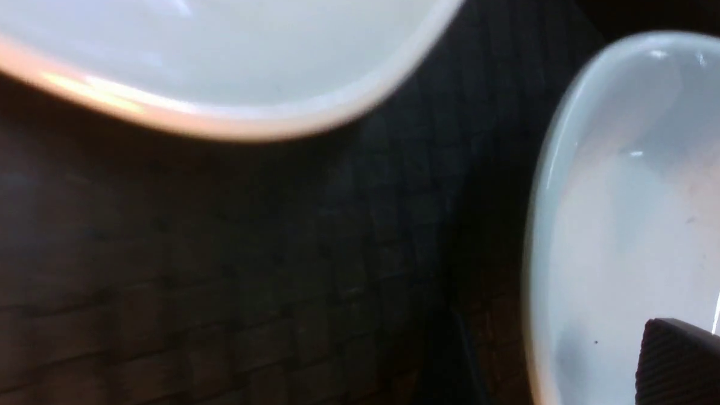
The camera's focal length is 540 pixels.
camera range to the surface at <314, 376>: 10.8 cm
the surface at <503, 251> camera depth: 13.4 cm
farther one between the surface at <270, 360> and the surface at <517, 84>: the surface at <517, 84>
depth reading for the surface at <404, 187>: 12.2 cm
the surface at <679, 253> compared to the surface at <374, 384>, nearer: the surface at <374, 384>
